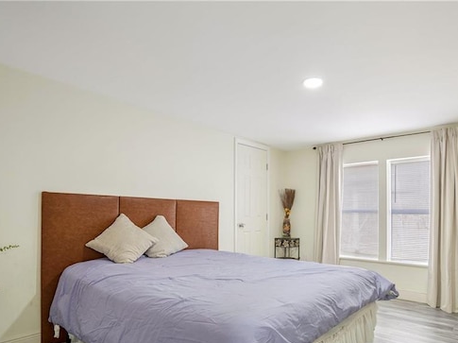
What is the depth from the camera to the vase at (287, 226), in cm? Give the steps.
Opposite edges: (286, 214), (286, 237)
Physical span across the view ≈ 38.8 cm
Apparent span = 237 − 214 = 23 px
Focal length ≈ 330 px
Depth = focal length × physical span ÷ apparent span = 330 × 38.8 ÷ 23 = 556.7 cm
